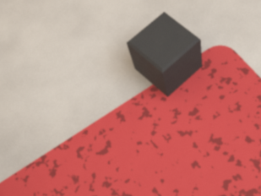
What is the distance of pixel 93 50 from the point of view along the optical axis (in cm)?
27.5

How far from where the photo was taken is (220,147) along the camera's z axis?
0.228 m

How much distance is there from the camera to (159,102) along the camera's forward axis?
0.248 meters

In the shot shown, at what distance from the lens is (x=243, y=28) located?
0.862 ft

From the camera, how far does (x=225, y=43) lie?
0.260 meters
